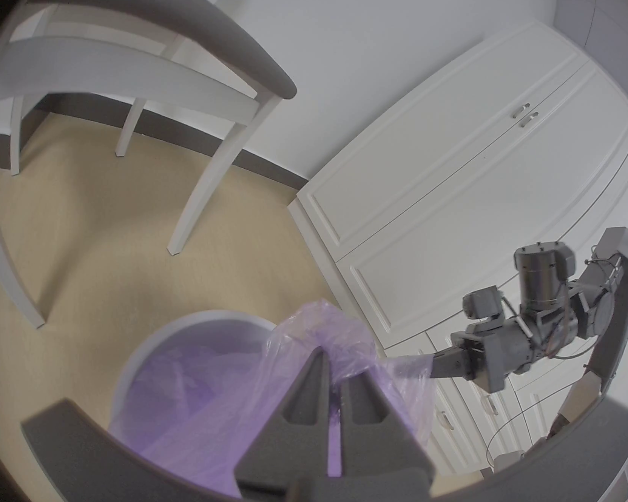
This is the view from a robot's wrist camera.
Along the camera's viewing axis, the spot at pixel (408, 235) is 0.642 metres out.
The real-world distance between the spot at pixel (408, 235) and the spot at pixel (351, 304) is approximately 0.348 metres.
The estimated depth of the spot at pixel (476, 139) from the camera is 0.489 metres.
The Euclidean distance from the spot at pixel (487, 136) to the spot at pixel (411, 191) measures 0.358 metres.
